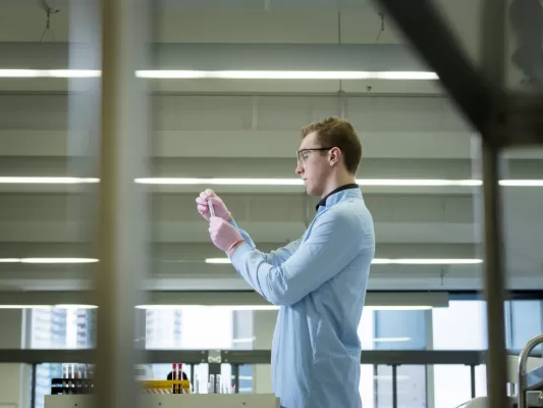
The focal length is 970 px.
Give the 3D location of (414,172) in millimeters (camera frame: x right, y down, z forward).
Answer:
(1182, -258, 8057)

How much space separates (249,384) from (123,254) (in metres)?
14.8

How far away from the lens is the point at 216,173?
8219 millimetres

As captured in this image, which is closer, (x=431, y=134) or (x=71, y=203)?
(x=71, y=203)

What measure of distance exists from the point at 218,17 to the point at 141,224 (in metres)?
6.26

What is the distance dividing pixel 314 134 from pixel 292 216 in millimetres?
8464

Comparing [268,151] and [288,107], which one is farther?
[268,151]

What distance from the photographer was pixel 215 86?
7.43m

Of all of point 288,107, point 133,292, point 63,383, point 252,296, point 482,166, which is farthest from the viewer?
point 252,296

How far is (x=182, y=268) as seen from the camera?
12.6 metres

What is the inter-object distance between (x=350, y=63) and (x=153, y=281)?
494 cm

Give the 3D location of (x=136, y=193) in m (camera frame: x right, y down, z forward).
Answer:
(-0.08, -0.01, 0.59)

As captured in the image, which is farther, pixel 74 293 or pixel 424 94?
pixel 424 94

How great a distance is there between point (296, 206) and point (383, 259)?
4.39 feet

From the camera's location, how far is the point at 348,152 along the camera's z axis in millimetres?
2223

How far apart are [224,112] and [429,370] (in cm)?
905

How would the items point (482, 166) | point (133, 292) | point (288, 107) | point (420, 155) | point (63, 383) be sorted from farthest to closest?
point (420, 155), point (288, 107), point (63, 383), point (482, 166), point (133, 292)

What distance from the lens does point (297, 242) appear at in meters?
2.41

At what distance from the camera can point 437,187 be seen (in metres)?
9.86

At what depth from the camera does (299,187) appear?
9515 mm

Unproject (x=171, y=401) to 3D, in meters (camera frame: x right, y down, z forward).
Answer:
(-0.27, 0.54, 2.63)

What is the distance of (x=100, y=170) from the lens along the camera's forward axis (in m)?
0.59

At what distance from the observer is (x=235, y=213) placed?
10853 mm
